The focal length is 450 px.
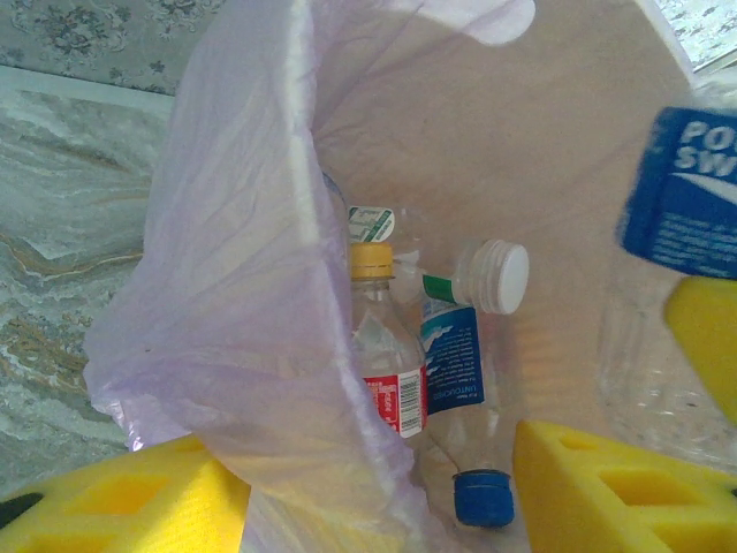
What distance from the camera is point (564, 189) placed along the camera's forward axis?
0.28 m

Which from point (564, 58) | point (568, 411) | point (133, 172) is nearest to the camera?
point (564, 58)

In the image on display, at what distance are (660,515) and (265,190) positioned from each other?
71mm

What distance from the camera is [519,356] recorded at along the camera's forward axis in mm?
307

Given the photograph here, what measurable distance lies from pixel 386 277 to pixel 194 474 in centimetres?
16.9

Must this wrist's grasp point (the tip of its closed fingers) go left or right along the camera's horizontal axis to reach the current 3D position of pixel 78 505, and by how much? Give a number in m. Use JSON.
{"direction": "left", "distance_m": 0.042}

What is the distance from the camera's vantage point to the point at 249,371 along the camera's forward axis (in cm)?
7.1

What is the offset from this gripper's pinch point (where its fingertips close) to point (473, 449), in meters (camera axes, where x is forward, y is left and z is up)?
(0.193, -0.062, -0.074)

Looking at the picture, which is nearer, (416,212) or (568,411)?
(568,411)

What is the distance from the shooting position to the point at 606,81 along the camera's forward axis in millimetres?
228

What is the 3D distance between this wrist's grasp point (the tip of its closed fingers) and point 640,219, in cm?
10.6

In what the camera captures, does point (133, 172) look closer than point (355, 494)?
No

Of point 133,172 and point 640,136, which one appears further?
point 133,172

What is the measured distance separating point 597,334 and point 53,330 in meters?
0.34

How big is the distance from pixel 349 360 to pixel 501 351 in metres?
0.27

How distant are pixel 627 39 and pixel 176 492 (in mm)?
248

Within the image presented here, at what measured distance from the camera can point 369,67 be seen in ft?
0.75

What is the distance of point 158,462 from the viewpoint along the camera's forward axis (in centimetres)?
7.3

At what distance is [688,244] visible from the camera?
0.13 m

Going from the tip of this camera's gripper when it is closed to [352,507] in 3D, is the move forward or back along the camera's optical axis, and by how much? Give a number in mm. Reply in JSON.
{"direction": "back", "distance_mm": 25}

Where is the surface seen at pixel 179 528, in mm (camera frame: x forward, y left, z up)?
(62, 27, -35)

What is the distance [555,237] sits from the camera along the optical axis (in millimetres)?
289

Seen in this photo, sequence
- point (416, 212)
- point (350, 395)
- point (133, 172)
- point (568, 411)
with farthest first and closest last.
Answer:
point (133, 172)
point (416, 212)
point (568, 411)
point (350, 395)

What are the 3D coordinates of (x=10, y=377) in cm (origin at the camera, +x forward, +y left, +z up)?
(26.9, 21.8, -6.0)

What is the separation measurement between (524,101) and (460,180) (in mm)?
64

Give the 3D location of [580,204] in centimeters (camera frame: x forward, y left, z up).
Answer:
(27.4, -12.6, 4.4)

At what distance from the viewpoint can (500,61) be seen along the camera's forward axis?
23.3 cm
